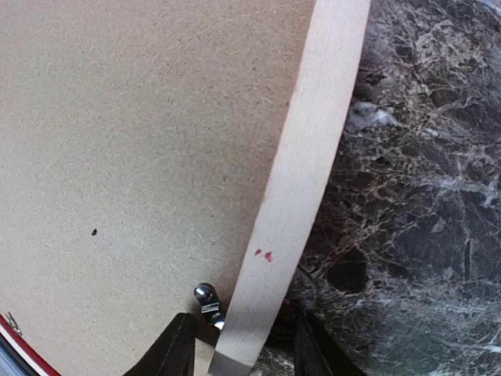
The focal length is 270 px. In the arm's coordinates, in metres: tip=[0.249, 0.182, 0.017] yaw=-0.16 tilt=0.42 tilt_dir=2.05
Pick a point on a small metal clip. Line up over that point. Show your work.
Small metal clip: pixel (204, 293)
Where the gripper would land: (244, 324)
Gap right in the image ≈ -0.013 m
Gap up in the image ≈ 0.015 m
Image right, in the arm's axes = (cos(yaw), sin(yaw)) = (cos(-0.16), sin(-0.16)) = (0.987, -0.159)
Image up, in the arm's axes = (-sin(yaw), cos(yaw)) = (0.159, 0.987)
Move = gap right · image right + gap up · image up = -0.013 · (0.987, -0.159) + 0.015 · (0.159, 0.987) = (-0.010, 0.017) m
Target = tip + move = (0.249, 0.182) + (-0.010, 0.017) = (0.239, 0.199) m
Length of the move = √((-0.010)² + 0.017²) = 0.01972 m
Already lined up (within 0.02 m)? 0.01972 < 0.02, so yes
